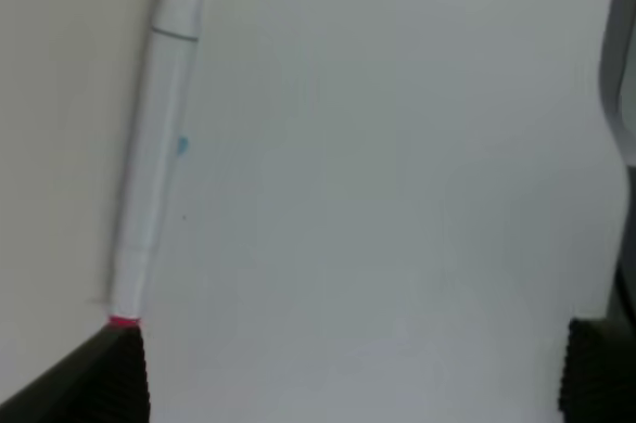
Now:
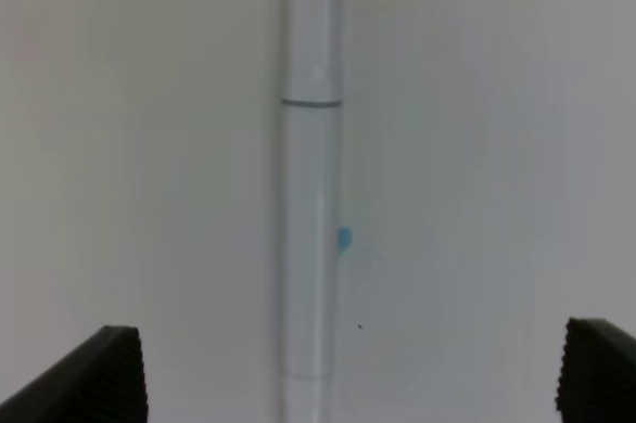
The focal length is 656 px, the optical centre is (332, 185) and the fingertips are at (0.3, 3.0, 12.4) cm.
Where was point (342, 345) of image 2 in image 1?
[168, 228]
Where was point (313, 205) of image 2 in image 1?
[164, 112]
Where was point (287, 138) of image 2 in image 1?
[150, 57]
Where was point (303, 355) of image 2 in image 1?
[137, 229]
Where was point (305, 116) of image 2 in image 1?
[169, 43]
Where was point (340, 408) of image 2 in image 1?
[158, 278]
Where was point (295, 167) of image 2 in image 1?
[154, 81]
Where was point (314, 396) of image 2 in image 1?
[141, 263]
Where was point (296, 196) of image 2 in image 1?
[151, 103]
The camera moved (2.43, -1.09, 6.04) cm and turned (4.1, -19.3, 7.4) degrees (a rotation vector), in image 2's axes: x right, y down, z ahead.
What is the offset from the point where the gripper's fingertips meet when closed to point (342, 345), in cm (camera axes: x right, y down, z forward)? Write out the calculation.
Match in image 1: (168, 228)
Lens distortion: small
With the camera's turn undone = (168, 228) rotated by (-4.1, 19.3, -7.4) degrees = (401, 280)
Disparity in y = 280 − 345 = -65 px
Pixels from centre = 280 − 185 = 95 px
Depth = (focal length × move down − pixels from centre × move ahead) ÷ disparity = (656 × (-1.09) − 95 × 6.04) ÷ (-65) = (-715.04 − 573.8) ÷ (-65) = -1288.84 ÷ (-65) = 19.8 cm
Right of the camera = (x − centre x) × depth ÷ focal length = (342 − 332) × 19.8 ÷ 656 = 0.3 cm
Down from the camera = (y − centre y) × depth ÷ focal length = (345 − 185) × 19.8 ÷ 656 = 4.8 cm
Offset = (right, down, depth) − fingertips = (0.3, 4.8, 19.8) − (0.3, 3.0, 12.4) = (0.0, 1.8, 7.4) cm
Between the fingers? no
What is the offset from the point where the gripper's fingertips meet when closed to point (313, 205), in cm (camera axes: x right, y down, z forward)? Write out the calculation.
Match in image 1: (164, 112)
Lens distortion: small
With the camera's turn undone = (164, 112) rotated by (-4.1, 19.3, -7.4) degrees = (384, 168)
Disparity in x = 384 − 313 = 71 px
Pixels from centre = 384 − 332 = 52 px
Depth = (focal length × move right − pixels from centre × move ahead) ÷ disparity = (656 × 2.43 − 52 × 6.04) ÷ 71 = (1594.08 − 314.08) ÷ 71 = 1280 ÷ 71 = 18.0 cm
Right of the camera = (x − centre x) × depth ÷ focal length = (313 − 332) × 18.0 ÷ 656 = -0.5 cm
Down from the camera = (y − centre y) × depth ÷ focal length = (205 − 185) × 18.0 ÷ 656 = 0.5 cm
Offset = (right, down, depth) − fingertips = (-0.5, 0.5, 18.0) − (0.3, 3.0, 12.4) = (-0.8, -2.5, 5.6) cm
Between the fingers? no
